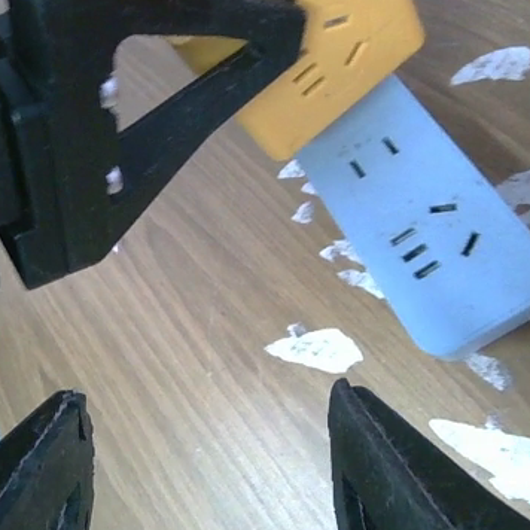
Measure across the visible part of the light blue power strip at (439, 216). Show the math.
Real span ~ 4.3 cm
Edge pixels: (372, 272), (486, 178)
Span in the image = sqrt((486 - 372)**2 + (272 - 178)**2) = 148 px
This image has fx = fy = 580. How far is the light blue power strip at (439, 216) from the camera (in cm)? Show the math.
Distance from the camera = focal length * real span / span in the image = 580 * 4.3 / 148 = 16.9 cm
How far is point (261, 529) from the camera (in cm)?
20.5
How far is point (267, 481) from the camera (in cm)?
20.9
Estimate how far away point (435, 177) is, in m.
0.177
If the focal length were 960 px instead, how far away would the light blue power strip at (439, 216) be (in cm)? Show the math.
Distance from the camera = focal length * real span / span in the image = 960 * 4.3 / 148 = 27.9 cm
